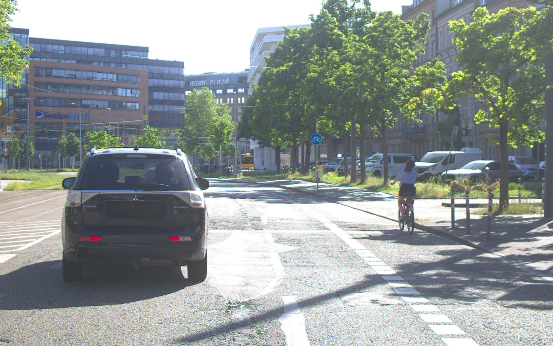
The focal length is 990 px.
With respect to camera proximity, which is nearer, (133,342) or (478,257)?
(133,342)

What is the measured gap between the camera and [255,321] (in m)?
9.44

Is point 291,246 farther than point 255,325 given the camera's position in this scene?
Yes

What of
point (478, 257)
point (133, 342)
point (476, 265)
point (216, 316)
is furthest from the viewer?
point (478, 257)

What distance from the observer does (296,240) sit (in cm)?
1987

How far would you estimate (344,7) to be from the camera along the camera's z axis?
58.3 meters

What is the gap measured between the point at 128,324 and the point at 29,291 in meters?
2.66

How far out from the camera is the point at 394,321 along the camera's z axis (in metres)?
9.41

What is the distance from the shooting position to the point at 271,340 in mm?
8526

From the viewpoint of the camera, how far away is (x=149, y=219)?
438 inches

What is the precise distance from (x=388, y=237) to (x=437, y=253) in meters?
4.05

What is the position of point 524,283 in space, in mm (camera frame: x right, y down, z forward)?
(3235, 1471, 12795)

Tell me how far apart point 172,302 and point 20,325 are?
2.03 m

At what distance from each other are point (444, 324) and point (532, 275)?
513cm

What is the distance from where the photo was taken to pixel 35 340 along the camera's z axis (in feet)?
27.6

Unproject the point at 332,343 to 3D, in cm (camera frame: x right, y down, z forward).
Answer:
(49, 147, 838)

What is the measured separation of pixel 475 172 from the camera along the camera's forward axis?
48540mm

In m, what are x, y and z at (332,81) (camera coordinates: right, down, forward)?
(2.82, -4.26, 48.13)

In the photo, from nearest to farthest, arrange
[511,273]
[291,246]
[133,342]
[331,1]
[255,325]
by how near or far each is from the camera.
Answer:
[133,342] → [255,325] → [511,273] → [291,246] → [331,1]

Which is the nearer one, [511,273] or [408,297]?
[408,297]

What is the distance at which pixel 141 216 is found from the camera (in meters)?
11.1

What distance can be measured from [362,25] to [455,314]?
156ft

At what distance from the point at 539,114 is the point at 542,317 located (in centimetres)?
1649
